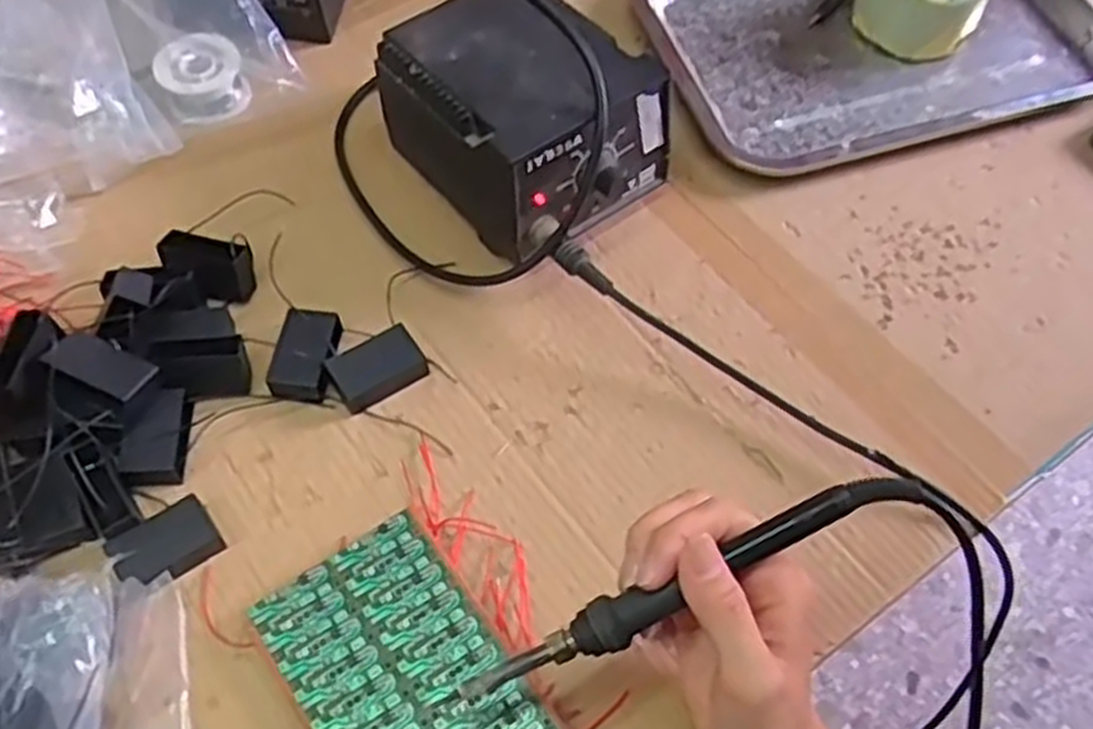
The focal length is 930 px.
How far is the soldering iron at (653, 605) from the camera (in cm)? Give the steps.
Edges: (457, 699), (904, 480)
True size parallel to the image plane ≈ 19.8 cm
Size in pixels = √((904 - 457)² + (699 - 480)²) = 498 px
Distance = focal length · true size / size in pixels = 930 · 19.8 / 498 = 37.0 cm
